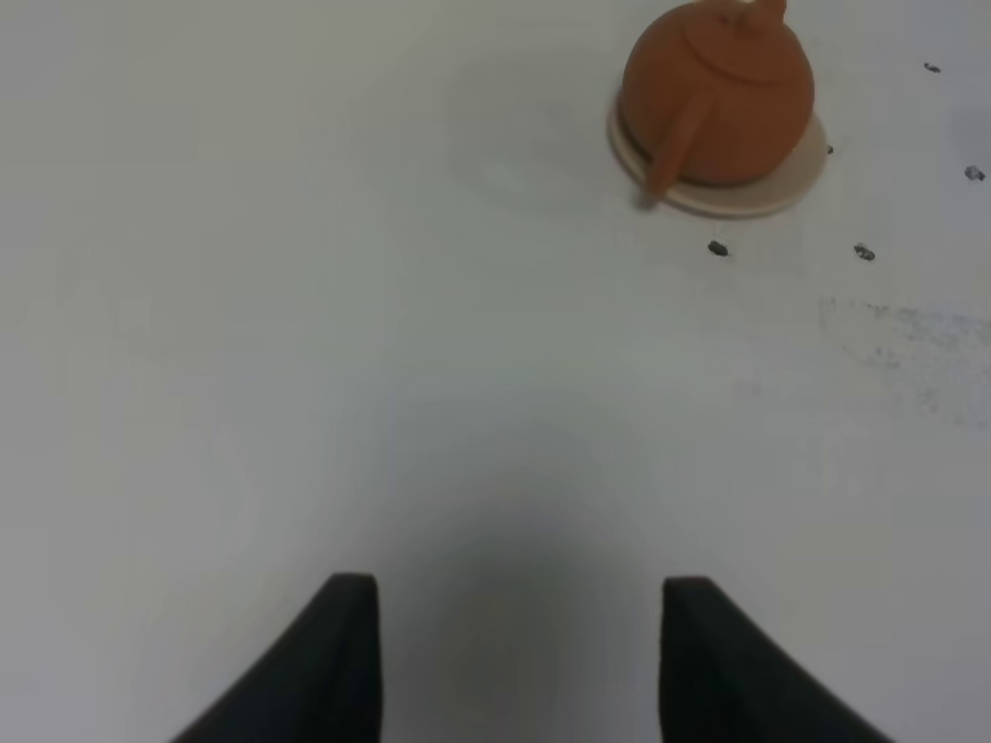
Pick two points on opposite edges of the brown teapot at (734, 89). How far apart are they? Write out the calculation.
Actual size ≈ 8.8 cm
Edges: (620, 107), (812, 77)
Apparent size = √((812 - 620)² + (107 - 77)²) = 194 px
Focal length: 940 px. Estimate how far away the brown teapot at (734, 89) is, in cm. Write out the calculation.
Depth = focal length · actual size / apparent size = 940 · 8.8 / 194 = 42.6 cm
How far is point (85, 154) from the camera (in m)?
0.437
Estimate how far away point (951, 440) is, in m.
0.398
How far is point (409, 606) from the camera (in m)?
0.338
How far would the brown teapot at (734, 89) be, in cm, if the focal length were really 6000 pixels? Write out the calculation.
Depth = focal length · actual size / apparent size = 6000 · 8.8 / 194 = 272.2 cm
